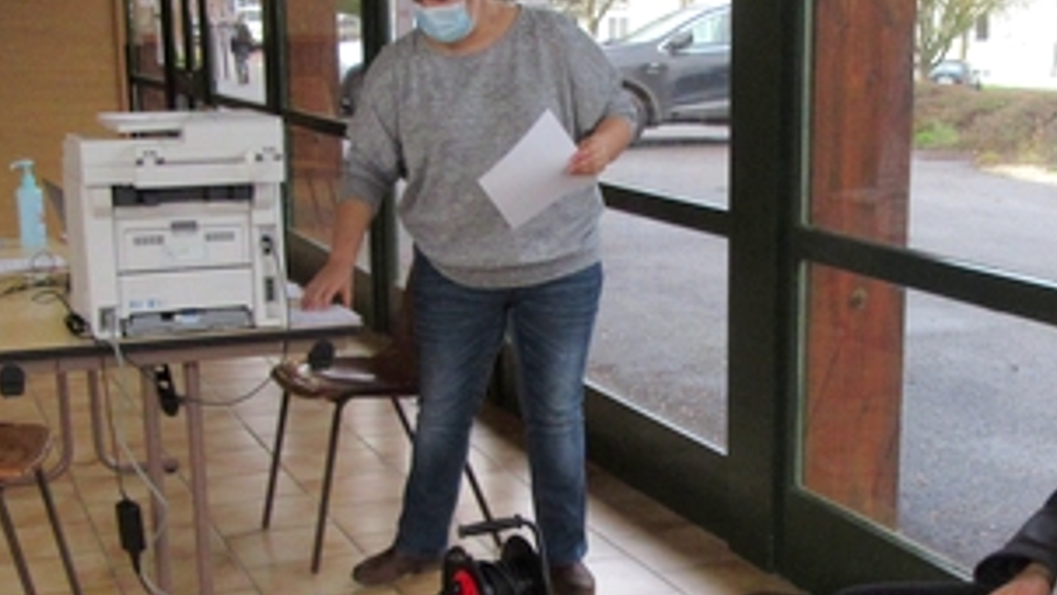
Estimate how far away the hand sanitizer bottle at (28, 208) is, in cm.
410.2
